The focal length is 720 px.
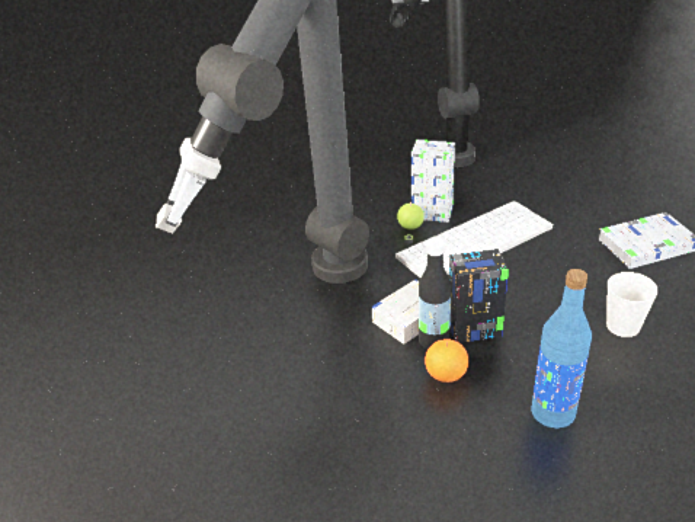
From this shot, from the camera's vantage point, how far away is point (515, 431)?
47.41 inches

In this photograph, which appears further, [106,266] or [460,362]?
[106,266]

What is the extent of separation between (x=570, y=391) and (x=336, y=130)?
2.086 feet

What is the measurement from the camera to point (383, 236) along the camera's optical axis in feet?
5.541

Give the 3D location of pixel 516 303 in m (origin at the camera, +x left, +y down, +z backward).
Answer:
(-0.348, 0.087, -1.468)

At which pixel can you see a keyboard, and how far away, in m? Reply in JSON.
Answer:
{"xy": [480, 234], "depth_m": 1.641}

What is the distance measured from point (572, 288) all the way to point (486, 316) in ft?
1.031

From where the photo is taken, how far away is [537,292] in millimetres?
1490

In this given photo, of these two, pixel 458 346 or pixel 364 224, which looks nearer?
pixel 458 346

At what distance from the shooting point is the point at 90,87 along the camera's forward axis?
2.479 m

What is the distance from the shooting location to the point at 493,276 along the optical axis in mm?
1298

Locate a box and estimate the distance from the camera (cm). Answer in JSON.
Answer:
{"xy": [434, 179], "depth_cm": 165.8}

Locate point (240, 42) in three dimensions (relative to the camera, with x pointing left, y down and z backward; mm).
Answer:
(163, -334, -1134)

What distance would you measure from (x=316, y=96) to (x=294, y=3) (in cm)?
20.1

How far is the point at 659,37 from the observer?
2579mm

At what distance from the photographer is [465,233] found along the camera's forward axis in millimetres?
1648

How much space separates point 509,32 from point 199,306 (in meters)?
1.750

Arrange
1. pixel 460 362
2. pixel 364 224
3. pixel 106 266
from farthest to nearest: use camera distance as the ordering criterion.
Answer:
pixel 106 266
pixel 364 224
pixel 460 362

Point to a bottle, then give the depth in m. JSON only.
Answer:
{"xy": [563, 356], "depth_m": 1.105}

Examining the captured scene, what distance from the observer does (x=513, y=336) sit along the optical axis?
54.70 inches
